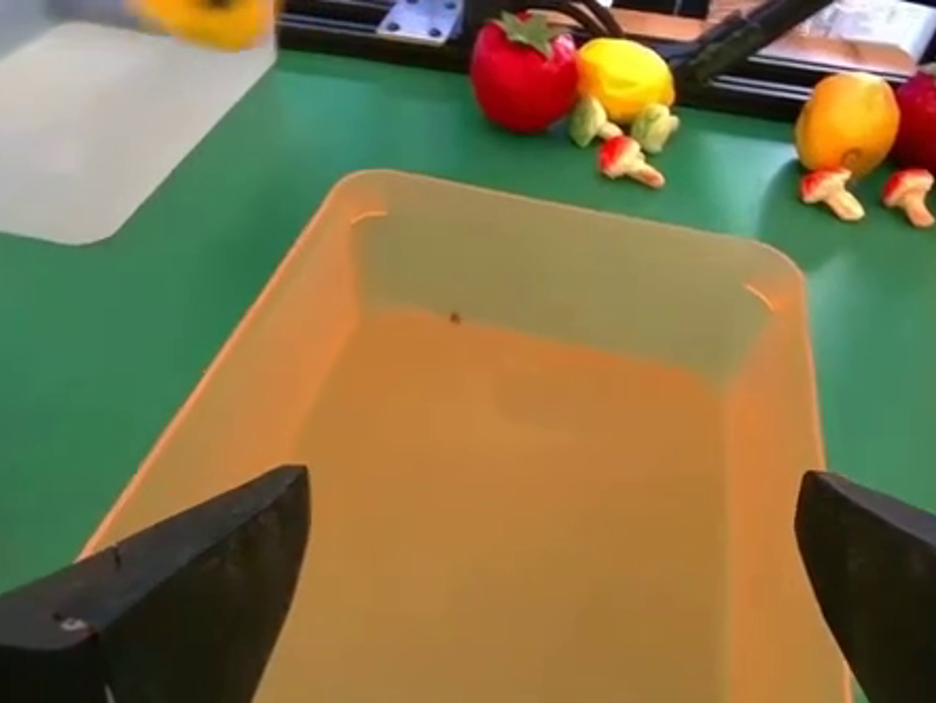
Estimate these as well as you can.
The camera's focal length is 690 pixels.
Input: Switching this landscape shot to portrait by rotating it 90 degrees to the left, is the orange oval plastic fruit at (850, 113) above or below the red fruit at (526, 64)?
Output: Above.
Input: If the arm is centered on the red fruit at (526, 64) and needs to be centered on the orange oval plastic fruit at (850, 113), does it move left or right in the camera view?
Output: Right.
